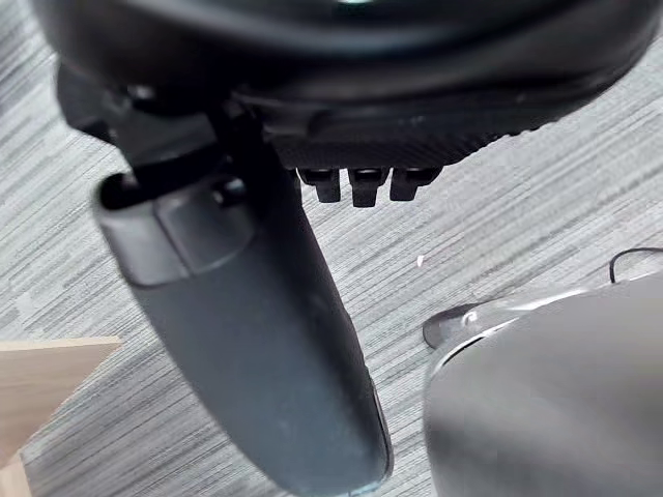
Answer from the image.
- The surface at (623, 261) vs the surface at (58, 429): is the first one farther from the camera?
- no
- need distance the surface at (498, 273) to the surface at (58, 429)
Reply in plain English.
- I get 0.972 m.
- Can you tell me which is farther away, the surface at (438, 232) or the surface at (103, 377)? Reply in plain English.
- The surface at (103, 377) is more distant.
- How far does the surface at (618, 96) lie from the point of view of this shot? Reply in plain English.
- Depth: 0.528 m.
